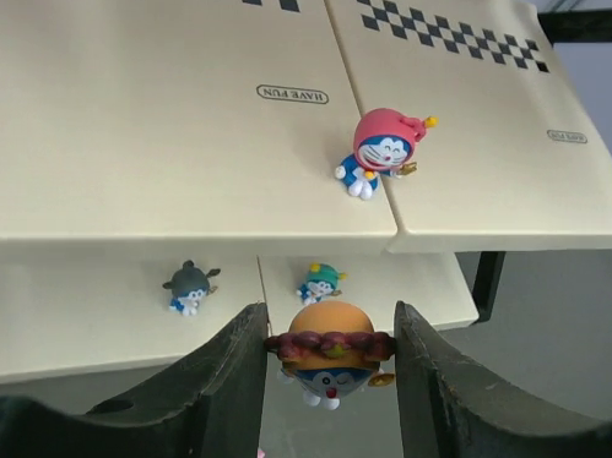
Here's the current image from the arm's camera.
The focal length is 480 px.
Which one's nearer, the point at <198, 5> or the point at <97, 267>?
That's the point at <198, 5>.
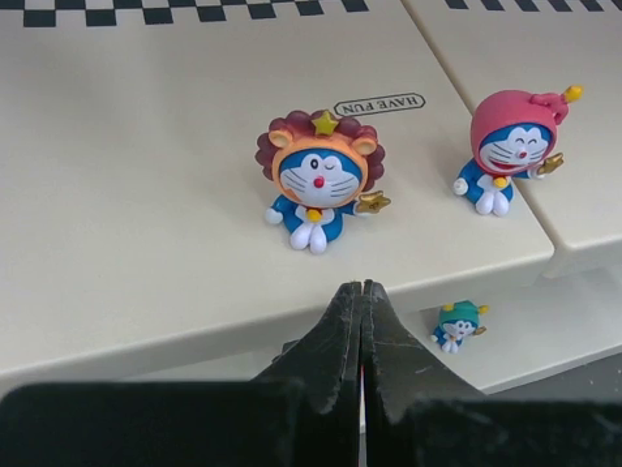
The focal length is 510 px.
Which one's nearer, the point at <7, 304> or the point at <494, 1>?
That's the point at <7, 304>.
